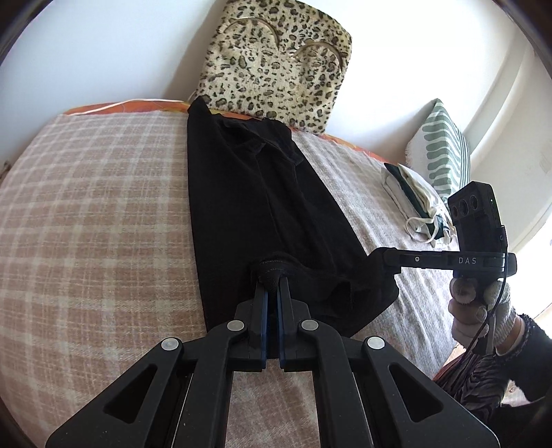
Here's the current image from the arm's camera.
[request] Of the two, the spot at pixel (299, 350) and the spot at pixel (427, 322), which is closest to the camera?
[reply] The spot at pixel (299, 350).
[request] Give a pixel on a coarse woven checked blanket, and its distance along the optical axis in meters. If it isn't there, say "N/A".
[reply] (97, 214), 0.161 metres
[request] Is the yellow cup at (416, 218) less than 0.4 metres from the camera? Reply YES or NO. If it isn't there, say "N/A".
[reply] N/A
